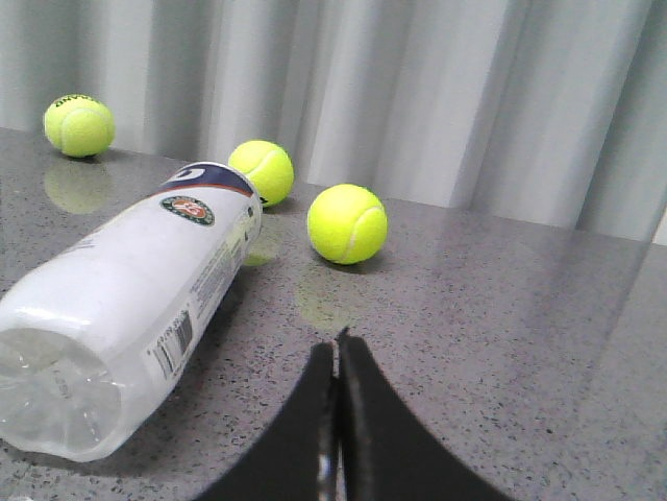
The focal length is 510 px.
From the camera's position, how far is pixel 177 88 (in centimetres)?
63.5

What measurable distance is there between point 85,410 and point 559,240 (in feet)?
1.925

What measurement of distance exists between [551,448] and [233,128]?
20.04 inches

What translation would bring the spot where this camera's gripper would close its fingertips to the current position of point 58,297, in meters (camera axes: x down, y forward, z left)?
(-0.011, 0.067, 0.099)

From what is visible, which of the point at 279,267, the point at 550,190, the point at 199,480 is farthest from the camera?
the point at 550,190

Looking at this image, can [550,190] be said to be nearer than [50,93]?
No

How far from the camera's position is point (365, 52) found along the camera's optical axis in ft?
1.992

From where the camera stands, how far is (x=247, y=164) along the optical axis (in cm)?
50.1

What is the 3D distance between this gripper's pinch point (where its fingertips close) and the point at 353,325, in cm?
23.1

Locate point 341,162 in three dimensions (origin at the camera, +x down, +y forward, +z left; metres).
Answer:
(-0.097, 0.657, -0.014)

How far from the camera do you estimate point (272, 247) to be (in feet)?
1.450

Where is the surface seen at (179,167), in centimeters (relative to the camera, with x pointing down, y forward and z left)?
(-8.4, 61.1, 17.9)

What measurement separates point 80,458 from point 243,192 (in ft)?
0.613

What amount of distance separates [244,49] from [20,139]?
277 millimetres

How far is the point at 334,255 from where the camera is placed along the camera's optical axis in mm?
415

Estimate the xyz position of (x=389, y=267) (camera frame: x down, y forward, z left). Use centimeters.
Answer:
(2.6, 45.0, -5.2)

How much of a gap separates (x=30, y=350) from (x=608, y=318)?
429 millimetres

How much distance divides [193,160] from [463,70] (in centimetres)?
36.1

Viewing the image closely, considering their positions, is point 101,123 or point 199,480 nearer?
point 199,480

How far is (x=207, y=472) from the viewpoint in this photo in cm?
21.3

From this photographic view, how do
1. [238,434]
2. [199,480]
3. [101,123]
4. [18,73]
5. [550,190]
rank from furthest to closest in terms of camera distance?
[550,190]
[18,73]
[101,123]
[238,434]
[199,480]

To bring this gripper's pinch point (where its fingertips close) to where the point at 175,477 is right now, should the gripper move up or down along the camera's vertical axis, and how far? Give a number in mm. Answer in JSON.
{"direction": "down", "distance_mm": 64}

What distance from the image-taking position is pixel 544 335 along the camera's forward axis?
387mm

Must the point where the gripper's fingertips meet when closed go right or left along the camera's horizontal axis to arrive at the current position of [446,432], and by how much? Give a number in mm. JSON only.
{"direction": "right", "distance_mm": 56}

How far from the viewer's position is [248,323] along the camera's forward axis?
323mm

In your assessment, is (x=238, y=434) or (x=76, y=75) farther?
(x=76, y=75)

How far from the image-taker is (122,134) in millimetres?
637
